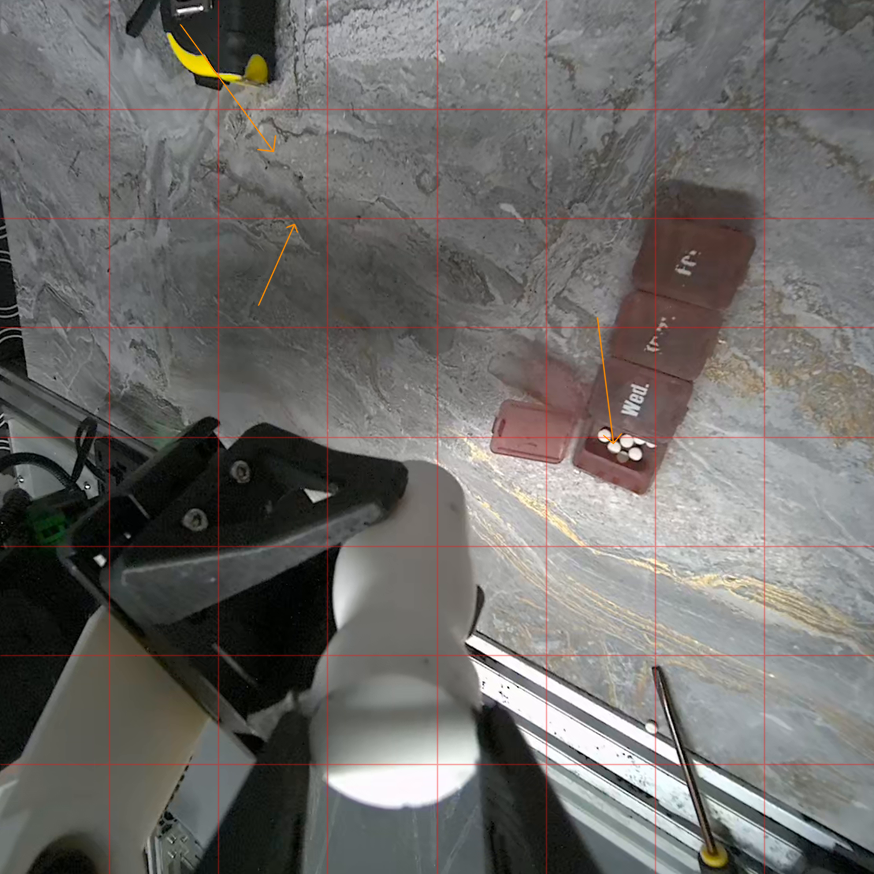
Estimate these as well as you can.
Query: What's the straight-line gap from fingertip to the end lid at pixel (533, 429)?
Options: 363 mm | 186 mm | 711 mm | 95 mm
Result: 186 mm
